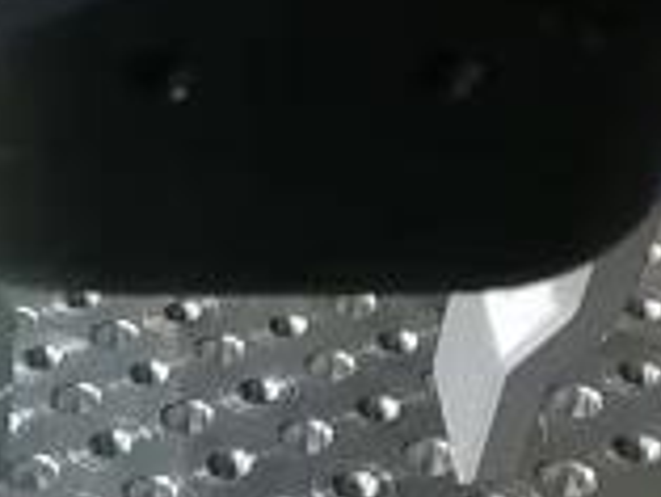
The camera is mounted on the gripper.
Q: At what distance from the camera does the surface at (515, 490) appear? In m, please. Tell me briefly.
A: The camera sees the surface at (515, 490) at a depth of 0.198 metres.
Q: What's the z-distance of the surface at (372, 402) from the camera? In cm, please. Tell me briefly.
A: The estimated depth of the surface at (372, 402) from the camera is 21.5 centimetres.
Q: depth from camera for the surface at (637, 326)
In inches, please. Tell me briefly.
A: The depth of the surface at (637, 326) is 9.3 inches.
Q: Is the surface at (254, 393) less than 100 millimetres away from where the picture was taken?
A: no
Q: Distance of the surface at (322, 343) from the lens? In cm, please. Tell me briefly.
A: The estimated depth of the surface at (322, 343) from the camera is 22.9 centimetres.
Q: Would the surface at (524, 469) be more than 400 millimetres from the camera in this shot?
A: no
